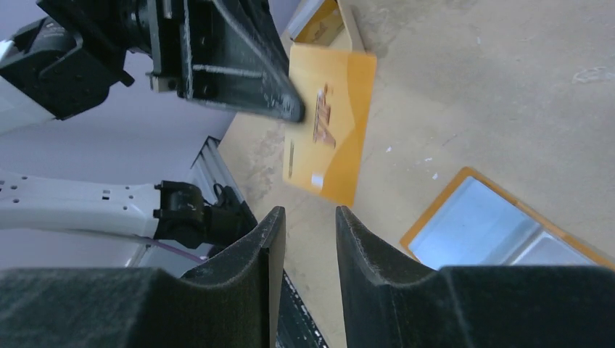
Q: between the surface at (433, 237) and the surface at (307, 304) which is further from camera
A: My answer is the surface at (307, 304).
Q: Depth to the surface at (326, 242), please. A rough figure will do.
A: I'd estimate 41 centimeters.
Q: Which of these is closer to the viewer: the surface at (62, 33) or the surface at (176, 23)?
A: The surface at (176, 23) is nearer the lens.
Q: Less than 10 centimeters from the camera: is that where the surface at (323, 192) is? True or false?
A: false
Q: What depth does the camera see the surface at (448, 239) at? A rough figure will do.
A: Somewhere near 29 centimeters.
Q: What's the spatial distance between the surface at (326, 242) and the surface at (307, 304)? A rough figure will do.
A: It's about 8 centimeters.
